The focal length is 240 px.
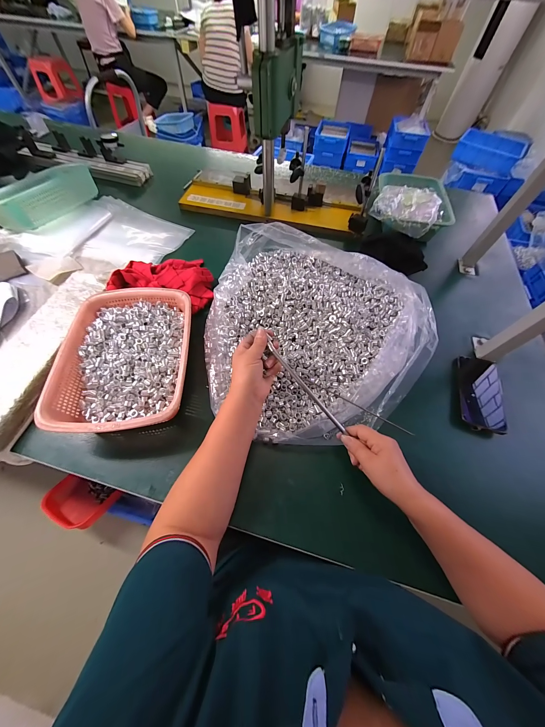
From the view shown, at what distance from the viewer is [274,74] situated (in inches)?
18.75

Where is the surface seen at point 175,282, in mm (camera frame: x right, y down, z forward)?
(-225, -187, 554)

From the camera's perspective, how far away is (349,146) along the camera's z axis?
2.038m

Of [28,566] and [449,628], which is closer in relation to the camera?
[449,628]

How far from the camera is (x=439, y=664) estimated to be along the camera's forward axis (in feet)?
0.636

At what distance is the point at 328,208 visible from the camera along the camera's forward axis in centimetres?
76.0

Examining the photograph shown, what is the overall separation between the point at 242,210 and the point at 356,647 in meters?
0.920

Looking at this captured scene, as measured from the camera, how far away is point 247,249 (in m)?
0.522

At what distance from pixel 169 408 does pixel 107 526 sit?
0.926 m

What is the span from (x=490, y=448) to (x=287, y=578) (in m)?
0.428

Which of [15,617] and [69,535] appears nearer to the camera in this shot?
[15,617]

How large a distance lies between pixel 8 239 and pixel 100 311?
420mm

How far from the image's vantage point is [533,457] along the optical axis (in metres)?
0.422

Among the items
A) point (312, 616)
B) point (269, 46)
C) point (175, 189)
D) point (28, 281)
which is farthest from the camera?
point (175, 189)

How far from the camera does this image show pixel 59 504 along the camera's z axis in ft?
2.755

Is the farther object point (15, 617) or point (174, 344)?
point (15, 617)

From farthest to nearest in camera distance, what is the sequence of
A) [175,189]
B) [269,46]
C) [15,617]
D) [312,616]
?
[15,617] > [175,189] > [269,46] > [312,616]

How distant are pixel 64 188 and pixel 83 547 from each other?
1.575 meters

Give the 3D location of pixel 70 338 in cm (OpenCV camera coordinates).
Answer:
(-37.0, -4.6, 43.7)

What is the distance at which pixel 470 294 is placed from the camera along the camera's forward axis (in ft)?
2.136

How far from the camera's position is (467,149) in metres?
1.509

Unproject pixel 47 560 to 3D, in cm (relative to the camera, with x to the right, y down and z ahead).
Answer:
(-104.2, 91.0, 110.7)

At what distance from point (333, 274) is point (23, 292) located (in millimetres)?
742
